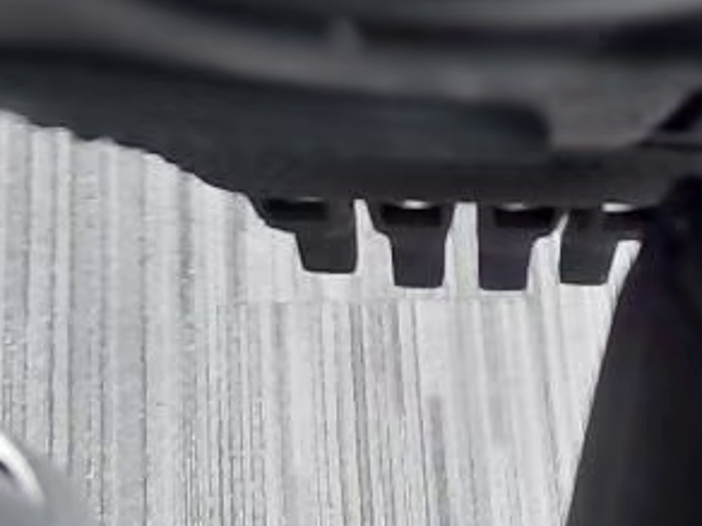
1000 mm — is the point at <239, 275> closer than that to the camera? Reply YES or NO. YES
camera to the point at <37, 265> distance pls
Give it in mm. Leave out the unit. 581
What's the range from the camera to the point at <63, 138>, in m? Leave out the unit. 0.599
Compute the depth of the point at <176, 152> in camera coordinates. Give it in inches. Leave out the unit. 3.2
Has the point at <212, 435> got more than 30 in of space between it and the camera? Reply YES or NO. NO
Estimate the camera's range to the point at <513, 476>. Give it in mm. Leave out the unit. 678
